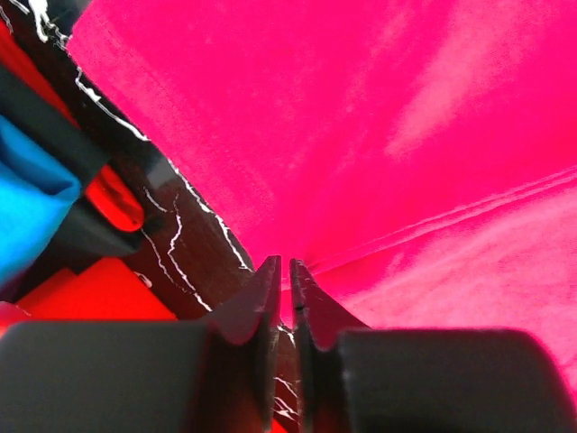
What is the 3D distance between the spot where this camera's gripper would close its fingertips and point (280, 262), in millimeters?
8

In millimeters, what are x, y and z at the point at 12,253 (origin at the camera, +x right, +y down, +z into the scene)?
(-137, 16, 171)

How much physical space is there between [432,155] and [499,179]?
0.03m

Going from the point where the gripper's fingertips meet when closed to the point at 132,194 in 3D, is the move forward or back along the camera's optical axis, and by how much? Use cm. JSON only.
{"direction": "forward", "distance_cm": 4.7}

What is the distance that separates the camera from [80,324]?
0.110 feet

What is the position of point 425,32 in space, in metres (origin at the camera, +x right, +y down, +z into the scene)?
(0.044, -0.060, 0.113)

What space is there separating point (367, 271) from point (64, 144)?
15.3 cm

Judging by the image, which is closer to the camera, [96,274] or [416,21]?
[416,21]

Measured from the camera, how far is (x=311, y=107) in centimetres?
13.6

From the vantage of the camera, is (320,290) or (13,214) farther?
(13,214)

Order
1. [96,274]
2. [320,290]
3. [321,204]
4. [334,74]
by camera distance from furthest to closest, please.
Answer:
[96,274], [321,204], [334,74], [320,290]

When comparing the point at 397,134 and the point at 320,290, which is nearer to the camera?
the point at 320,290

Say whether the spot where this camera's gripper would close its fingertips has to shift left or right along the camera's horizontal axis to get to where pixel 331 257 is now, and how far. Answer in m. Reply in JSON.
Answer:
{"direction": "right", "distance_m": 0.021}

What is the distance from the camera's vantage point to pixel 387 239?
0.15 metres

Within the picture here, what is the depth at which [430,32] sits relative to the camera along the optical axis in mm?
112

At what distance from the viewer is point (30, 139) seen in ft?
0.52

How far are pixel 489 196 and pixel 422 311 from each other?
62 millimetres

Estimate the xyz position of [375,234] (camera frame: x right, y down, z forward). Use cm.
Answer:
(3.7, 0.6, 15.0)

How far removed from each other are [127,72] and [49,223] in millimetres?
79

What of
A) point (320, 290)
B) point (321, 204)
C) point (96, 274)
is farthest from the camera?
point (96, 274)

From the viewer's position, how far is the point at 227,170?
0.516 ft

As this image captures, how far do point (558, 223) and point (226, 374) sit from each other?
0.430 ft

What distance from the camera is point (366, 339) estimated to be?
0.108 ft

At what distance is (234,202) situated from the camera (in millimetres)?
165

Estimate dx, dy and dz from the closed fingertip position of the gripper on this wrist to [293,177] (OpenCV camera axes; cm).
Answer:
(0.3, -3.7, 0.1)

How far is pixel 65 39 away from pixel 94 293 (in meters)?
0.14

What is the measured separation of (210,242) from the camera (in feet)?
0.65
